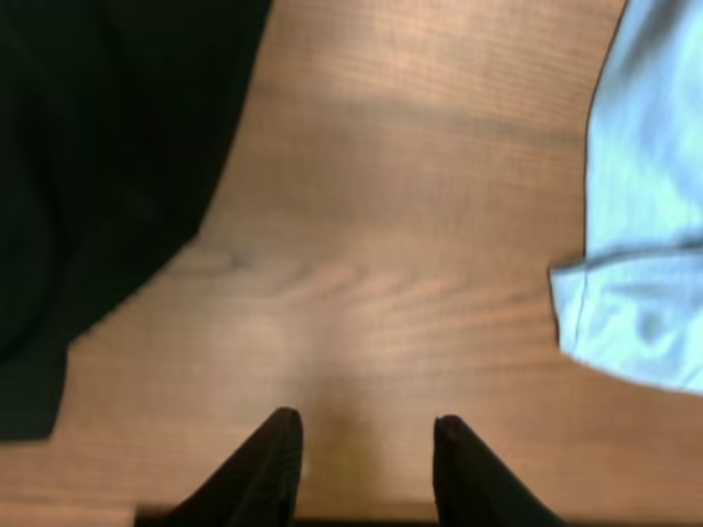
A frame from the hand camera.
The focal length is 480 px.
depth of the surface at (x=560, y=63) (cm) = 22.8
more distant of the surface at (x=652, y=195) / the surface at (x=473, y=41) = surface at (x=652, y=195)
the surface at (x=104, y=290) camera range (cm) = 25.8
